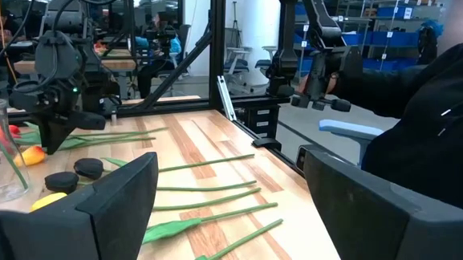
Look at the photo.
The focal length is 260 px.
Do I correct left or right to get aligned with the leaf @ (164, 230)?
left
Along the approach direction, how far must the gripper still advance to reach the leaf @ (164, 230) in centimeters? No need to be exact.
17 cm
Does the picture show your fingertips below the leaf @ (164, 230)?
no
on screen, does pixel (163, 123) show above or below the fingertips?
above
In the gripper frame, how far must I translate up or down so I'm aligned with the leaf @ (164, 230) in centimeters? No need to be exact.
down 20 cm
